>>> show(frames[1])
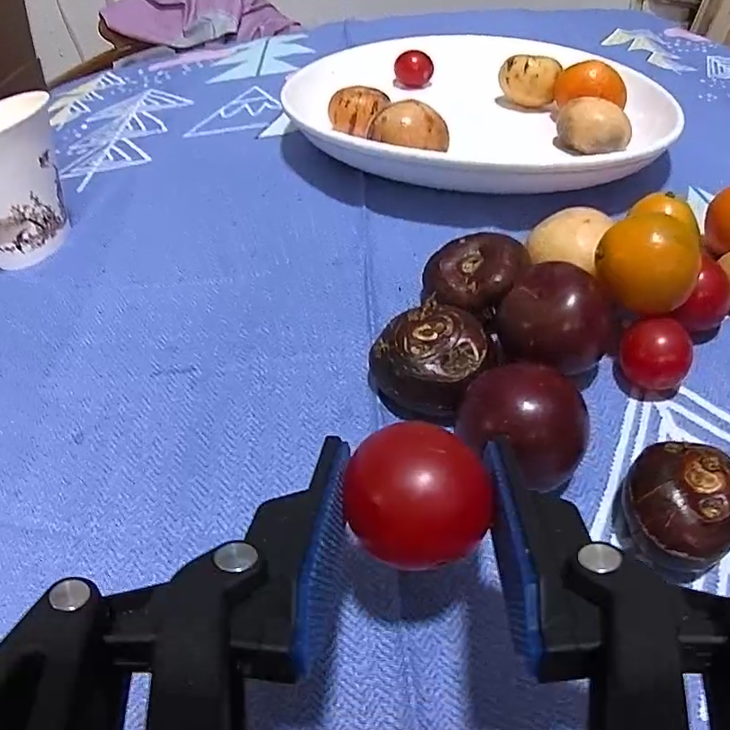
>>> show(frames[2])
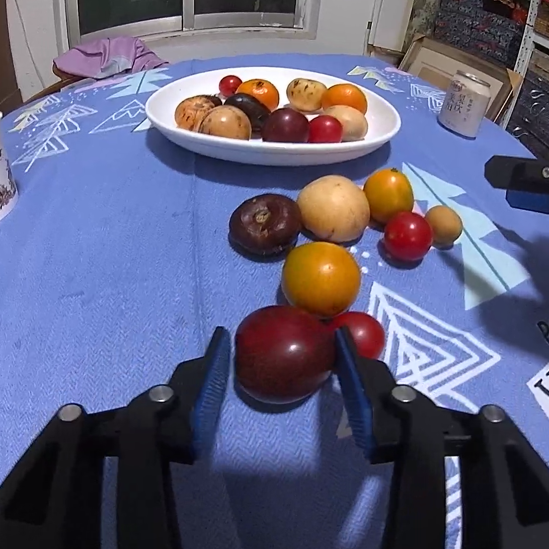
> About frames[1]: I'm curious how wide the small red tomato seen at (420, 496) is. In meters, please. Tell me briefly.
0.029 m, roughly.
